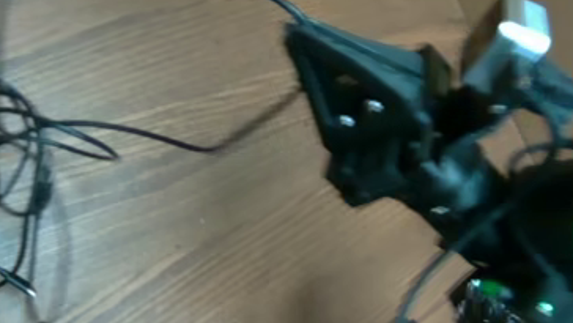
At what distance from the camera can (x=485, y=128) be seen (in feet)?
0.96

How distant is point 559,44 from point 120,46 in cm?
68.1

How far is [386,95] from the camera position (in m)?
0.29

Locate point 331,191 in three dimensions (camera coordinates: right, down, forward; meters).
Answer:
(0.057, 0.039, 0.697)

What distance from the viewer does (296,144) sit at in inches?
26.89

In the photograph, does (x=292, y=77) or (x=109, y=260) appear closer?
(x=109, y=260)

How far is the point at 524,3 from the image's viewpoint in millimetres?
276

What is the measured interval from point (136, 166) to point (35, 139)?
11.0 cm

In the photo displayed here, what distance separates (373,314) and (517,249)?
0.38 meters

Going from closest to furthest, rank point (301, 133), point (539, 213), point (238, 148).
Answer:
point (539, 213) < point (238, 148) < point (301, 133)

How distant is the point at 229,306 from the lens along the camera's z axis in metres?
0.58

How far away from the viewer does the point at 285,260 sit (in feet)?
2.09

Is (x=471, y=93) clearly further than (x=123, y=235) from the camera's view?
No

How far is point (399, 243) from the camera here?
0.74 m

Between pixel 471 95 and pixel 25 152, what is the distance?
0.42 m

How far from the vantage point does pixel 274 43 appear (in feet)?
2.30

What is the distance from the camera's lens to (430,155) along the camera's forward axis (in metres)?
0.30

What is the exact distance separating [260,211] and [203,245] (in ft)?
0.28

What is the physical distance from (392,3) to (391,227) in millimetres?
368

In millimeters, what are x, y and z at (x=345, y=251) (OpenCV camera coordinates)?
(74, 116, 689)

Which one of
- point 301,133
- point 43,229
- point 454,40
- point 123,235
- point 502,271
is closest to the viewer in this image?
point 502,271

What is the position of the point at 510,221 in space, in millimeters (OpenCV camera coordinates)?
(135, 36, 333)
